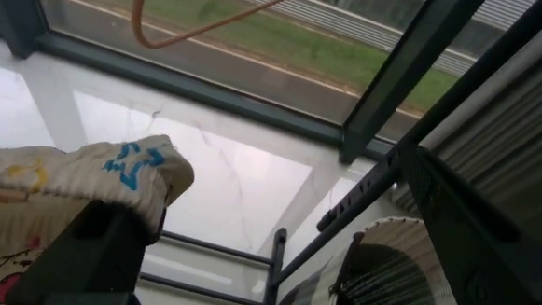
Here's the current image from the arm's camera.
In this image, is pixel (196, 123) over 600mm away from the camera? Yes
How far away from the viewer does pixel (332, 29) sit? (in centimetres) It's 107.4cm away.
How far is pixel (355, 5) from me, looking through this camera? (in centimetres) Maybe 100.0cm.
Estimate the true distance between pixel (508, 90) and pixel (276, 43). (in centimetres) I'd say 76.8cm.
